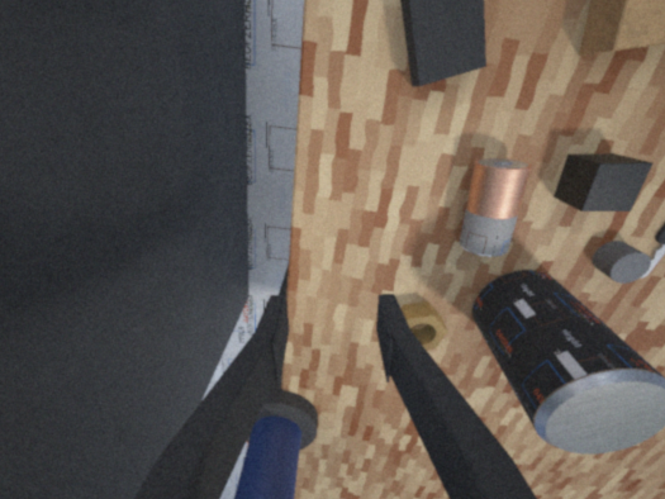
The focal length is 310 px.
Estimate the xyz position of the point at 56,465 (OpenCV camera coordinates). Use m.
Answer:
(-0.320, 0.250, 0.348)

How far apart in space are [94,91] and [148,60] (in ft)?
0.416

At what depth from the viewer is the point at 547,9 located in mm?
179

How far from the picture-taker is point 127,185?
1.365ft

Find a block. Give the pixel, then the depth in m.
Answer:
[445, 20], 0.163 m

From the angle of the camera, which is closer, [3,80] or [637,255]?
[637,255]

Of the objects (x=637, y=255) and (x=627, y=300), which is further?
(x=627, y=300)

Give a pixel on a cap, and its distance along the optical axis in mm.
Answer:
(621, 261), 229 mm

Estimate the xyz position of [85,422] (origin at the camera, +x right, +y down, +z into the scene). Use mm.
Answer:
(-318, 222, 387)

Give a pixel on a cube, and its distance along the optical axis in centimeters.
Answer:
(602, 181), 19.2 centimeters

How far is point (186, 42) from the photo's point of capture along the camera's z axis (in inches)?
20.80

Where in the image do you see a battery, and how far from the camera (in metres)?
[493, 205], 0.201 metres

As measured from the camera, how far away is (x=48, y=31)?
0.283 metres

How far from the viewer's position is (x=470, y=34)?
6.51 inches

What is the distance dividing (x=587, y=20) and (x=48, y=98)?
0.432 m

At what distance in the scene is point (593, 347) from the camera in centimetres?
17.7

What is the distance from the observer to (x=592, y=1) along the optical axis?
0.175 meters

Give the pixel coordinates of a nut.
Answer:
(428, 317)

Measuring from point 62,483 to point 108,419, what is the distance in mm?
80

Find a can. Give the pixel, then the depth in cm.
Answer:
(570, 366), 17.4 cm

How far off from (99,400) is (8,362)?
0.165 meters

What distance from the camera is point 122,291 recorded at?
1.413ft
